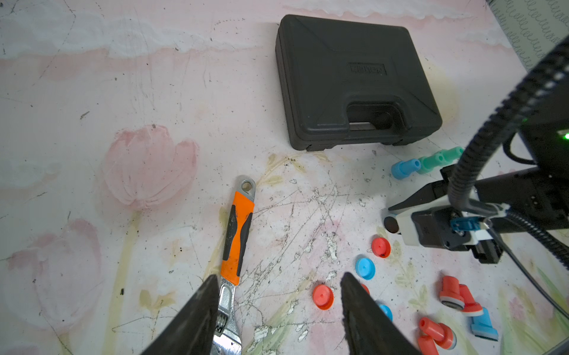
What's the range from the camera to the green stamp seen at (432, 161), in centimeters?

32.1 centimeters

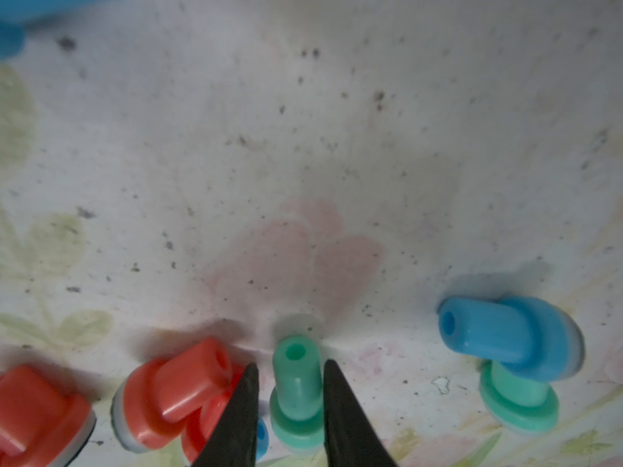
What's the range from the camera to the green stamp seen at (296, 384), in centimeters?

9.0 centimeters

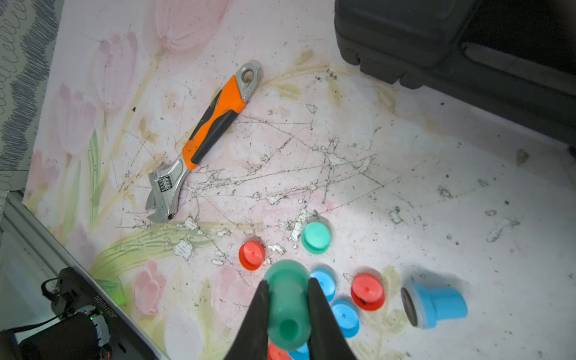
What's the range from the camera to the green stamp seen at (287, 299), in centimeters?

7.8 centimeters

